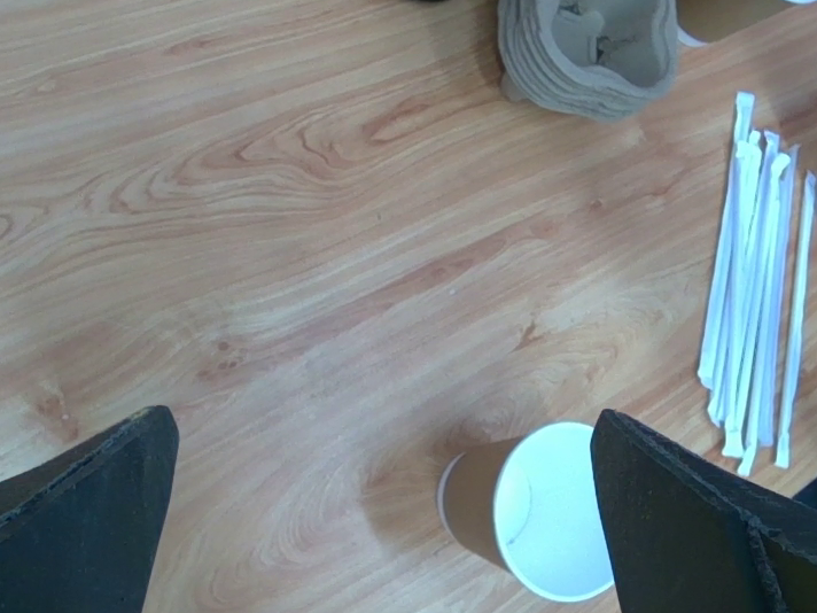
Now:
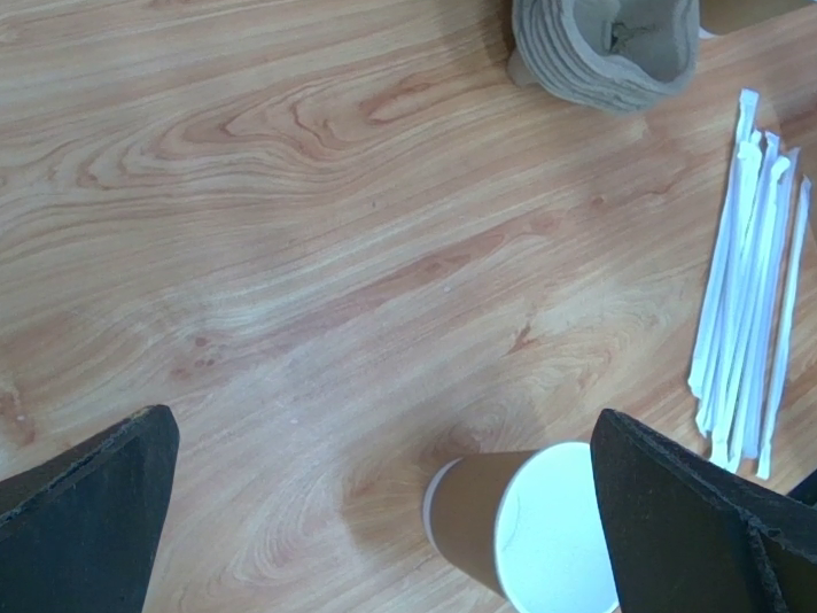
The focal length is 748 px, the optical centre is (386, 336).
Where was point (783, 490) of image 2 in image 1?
[796, 484]
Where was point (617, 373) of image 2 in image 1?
[625, 367]
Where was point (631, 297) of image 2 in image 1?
[635, 294]
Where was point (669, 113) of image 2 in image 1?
[664, 118]
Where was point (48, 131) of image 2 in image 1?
[84, 165]
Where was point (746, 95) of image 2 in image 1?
[742, 97]
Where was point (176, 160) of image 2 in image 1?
[196, 185]
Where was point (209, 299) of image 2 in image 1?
[230, 307]
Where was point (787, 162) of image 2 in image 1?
[787, 158]
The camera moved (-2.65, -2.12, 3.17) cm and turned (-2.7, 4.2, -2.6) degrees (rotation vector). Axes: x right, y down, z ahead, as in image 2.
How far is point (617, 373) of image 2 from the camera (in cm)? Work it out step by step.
Match in image 1: (625, 367)
Lens distortion: small
With the camera's turn undone = (625, 367) rotated by (2.7, -4.2, 2.6) degrees = (565, 341)
Parallax in x = 565 - 617 = -52 px
Pixels from centre = 565 - 386 = 179 px
Depth = (focal length * move right - pixels from centre * move ahead) / parallax = (748 * (-2.65) - 179 * 3.17) / (-52) = (-1982.2 - 567.43) / (-52) = -2549.63 / (-52) = 49.0 cm
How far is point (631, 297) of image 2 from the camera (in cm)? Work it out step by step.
Match in image 1: (635, 294)
Lens distortion: small
With the camera's turn undone = (635, 294) rotated by (2.7, -4.2, 2.6) degrees = (579, 270)
Parallax in x = 579 - 631 = -52 px
Pixels from centre = 579 - 386 = 193 px
Depth = (focal length * move right - pixels from centre * move ahead) / parallax = (748 * (-2.65) - 193 * 3.17) / (-52) = (-1982.2 - 611.81) / (-52) = -2594.01 / (-52) = 49.9 cm
